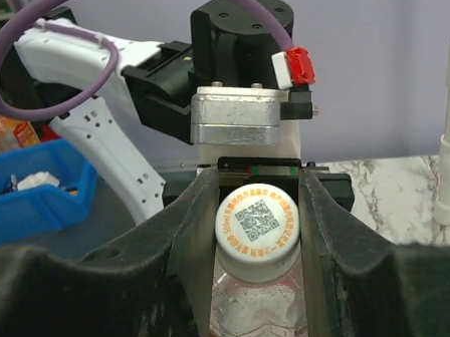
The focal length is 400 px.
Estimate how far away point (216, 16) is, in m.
0.255
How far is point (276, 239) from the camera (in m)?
0.119
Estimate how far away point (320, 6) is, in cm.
64.9
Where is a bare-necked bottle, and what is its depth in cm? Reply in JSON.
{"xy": [258, 314], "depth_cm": 14.3}
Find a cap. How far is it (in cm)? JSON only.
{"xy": [258, 217], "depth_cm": 12.4}
